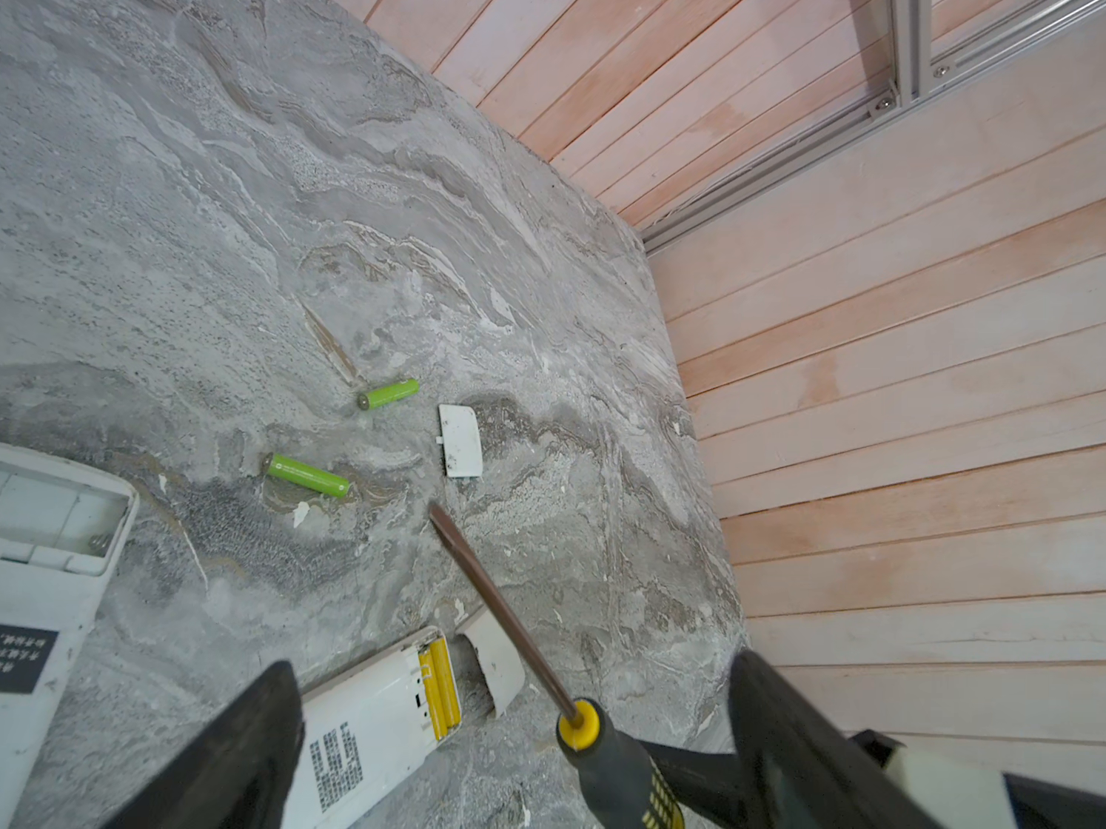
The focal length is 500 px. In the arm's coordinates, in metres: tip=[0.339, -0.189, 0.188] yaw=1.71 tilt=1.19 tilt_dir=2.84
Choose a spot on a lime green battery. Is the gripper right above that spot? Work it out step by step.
Lime green battery: pixel (288, 469)
Where the gripper would land: (179, 704)
Error right in the picture ≈ 0.017 m
Error up in the picture ≈ 0.094 m
Picture right, in the arm's axes = (cos(yaw), sin(yaw)) = (cos(1.71), sin(1.71)) = (-0.139, 0.990)
Picture up, in the arm's axes = (-sin(yaw), cos(yaw)) = (-0.990, -0.139)
Move = error right × picture right + error up × picture up = 0.017 × (-0.139, 0.990) + 0.094 × (-0.990, -0.139) = (-0.095, 0.004) m
Target = tip + move = (0.339, -0.189) + (-0.095, 0.004) = (0.244, -0.185) m
Length of the move = √((-0.095)² + 0.004²) = 0.095 m
Lined up (within 0.02 m)? 0.095 ≥ 0.02, so no
